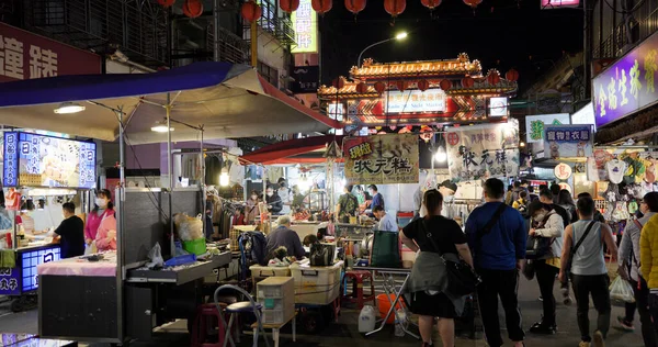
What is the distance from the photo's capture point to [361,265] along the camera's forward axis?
7.80 meters

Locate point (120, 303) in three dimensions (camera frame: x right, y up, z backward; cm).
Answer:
(-256, -159, -621)

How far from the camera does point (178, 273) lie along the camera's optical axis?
20.3ft

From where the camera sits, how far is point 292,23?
25.7m

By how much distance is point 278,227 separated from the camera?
9016mm

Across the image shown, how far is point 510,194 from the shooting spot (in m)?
15.9

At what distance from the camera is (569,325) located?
26.7 ft

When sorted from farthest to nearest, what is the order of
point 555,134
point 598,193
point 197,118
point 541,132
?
point 541,132
point 598,193
point 555,134
point 197,118

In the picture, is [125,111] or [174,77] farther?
[125,111]

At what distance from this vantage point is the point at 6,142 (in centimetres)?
940

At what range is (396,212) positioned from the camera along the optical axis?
21.4m

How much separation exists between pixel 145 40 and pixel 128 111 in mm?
6999

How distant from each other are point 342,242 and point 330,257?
3747 mm

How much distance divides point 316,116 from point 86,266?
13.1ft

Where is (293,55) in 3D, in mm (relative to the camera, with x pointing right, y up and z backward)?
(-2172, 7185, -30891)

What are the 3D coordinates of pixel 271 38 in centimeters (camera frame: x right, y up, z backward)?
(-291, 680, -2564)

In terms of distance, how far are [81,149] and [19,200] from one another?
5.79 ft

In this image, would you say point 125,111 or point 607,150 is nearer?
point 125,111

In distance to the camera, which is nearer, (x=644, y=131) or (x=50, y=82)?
(x=50, y=82)

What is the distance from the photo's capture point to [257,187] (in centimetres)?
2623

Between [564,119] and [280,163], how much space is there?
12155mm

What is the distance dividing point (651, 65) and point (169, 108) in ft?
26.2

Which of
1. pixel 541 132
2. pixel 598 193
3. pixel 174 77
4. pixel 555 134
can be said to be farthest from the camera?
pixel 541 132
